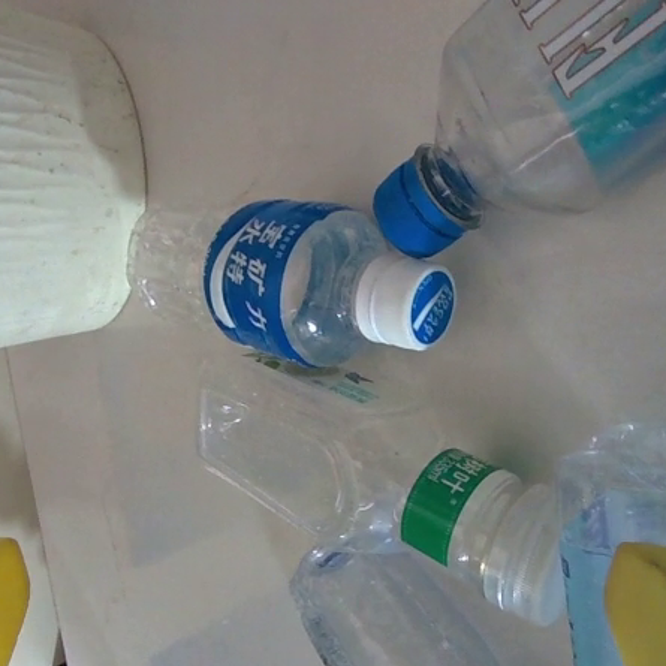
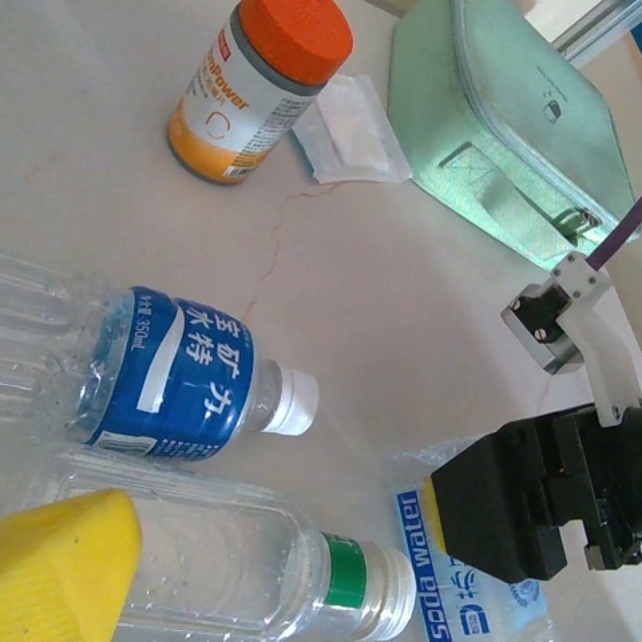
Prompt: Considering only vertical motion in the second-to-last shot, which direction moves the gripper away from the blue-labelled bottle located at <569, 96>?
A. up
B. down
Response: B

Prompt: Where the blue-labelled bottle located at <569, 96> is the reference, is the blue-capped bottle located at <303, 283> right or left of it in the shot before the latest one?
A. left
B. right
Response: A

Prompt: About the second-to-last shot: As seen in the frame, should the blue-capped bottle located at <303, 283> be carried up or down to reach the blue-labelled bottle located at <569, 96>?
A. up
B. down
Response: A

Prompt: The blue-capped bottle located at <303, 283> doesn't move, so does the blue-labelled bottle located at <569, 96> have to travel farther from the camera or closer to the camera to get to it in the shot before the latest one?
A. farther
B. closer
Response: A

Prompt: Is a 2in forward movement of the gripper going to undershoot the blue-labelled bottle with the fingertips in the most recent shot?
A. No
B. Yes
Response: B

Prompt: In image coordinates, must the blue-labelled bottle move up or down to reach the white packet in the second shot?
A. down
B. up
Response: B

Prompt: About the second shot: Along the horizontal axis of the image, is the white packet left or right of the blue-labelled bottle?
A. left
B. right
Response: B

